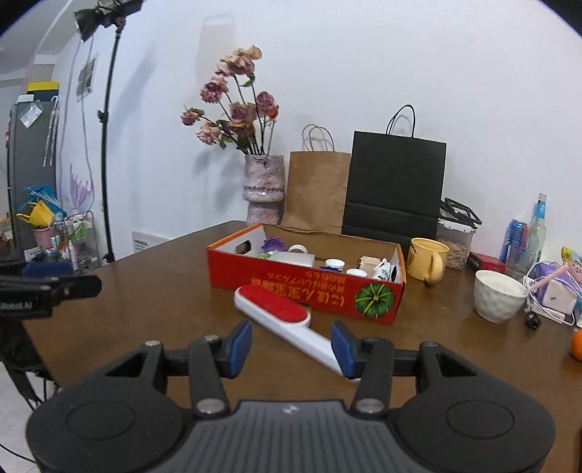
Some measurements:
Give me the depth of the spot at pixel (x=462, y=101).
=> Around 56.7 cm.
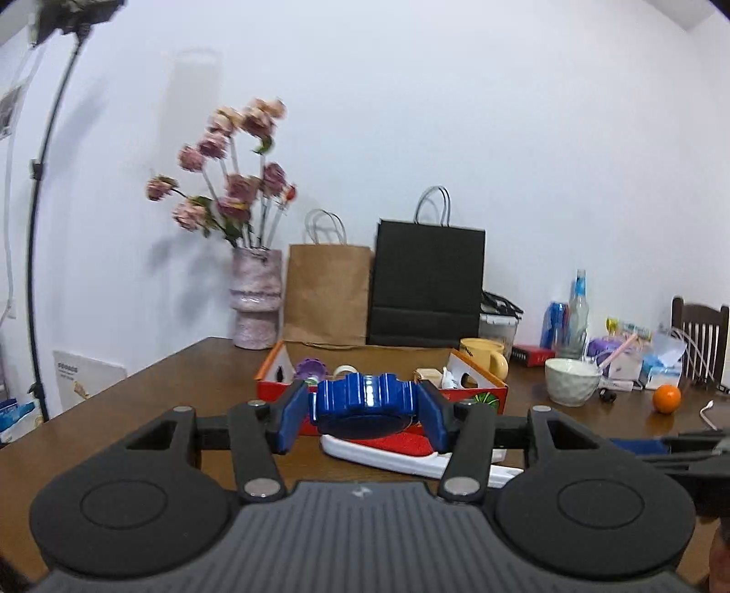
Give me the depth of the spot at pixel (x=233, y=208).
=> Around 65.2 cm.
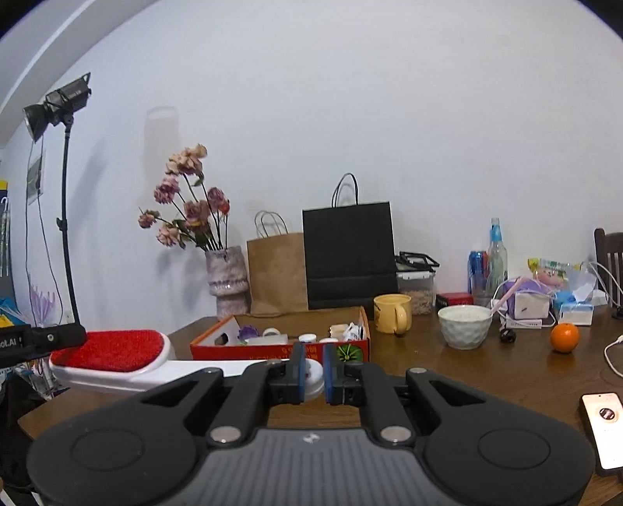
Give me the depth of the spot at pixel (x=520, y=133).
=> Around 70.3 cm.
